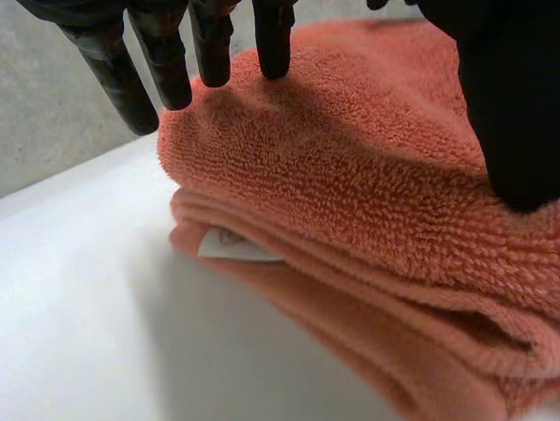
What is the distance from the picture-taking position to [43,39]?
0.50 m

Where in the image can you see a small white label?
(236, 246)

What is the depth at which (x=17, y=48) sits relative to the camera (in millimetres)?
488

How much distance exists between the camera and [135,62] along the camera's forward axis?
561 mm

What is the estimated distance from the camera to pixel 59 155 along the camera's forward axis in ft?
1.78

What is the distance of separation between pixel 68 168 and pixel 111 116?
3.95 inches

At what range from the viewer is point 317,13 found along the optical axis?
2.299 feet

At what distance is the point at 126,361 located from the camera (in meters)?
0.21

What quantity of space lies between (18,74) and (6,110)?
50 mm

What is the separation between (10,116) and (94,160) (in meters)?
0.11

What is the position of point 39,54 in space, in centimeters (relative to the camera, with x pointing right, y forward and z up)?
(-32.5, 50.2, 21.0)

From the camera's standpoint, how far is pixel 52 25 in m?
0.50

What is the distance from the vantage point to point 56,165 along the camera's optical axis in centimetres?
54.2

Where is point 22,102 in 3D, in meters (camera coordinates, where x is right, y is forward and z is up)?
(-0.350, 0.505, 0.147)

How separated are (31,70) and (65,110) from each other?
2.43 inches
